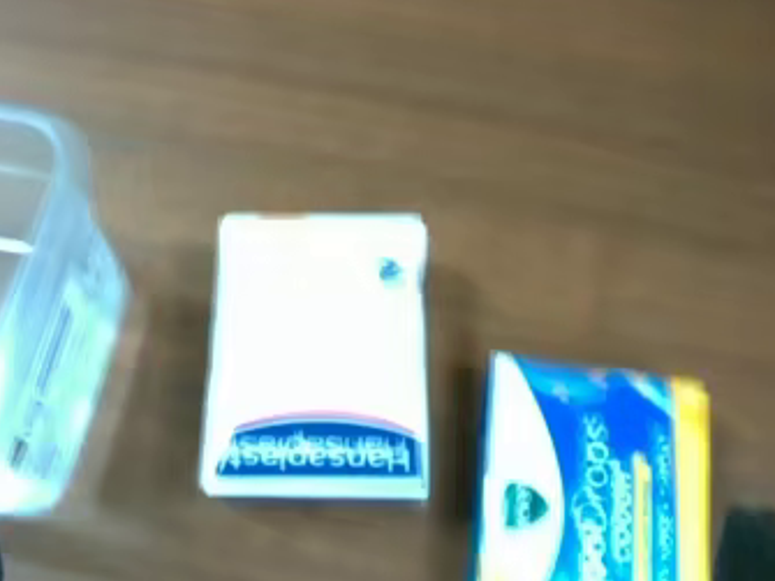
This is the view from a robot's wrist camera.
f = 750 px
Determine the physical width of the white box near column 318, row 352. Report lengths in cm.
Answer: 8.1 centimeters
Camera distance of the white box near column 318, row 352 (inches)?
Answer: 11.0 inches
